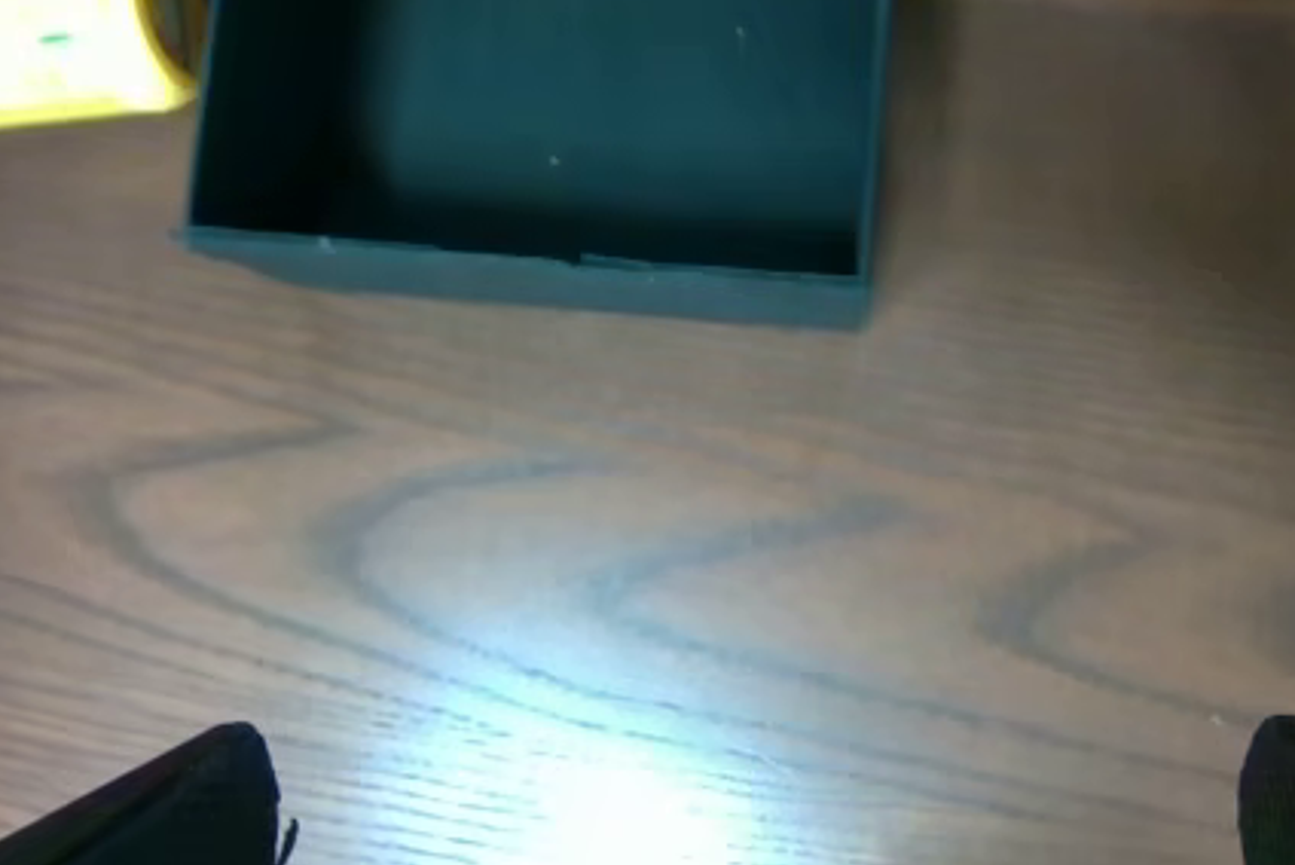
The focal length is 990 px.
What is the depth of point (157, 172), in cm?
36.4
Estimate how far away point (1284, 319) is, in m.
0.335
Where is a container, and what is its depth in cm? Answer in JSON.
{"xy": [545, 93], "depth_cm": 35.5}
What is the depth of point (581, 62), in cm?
35.5
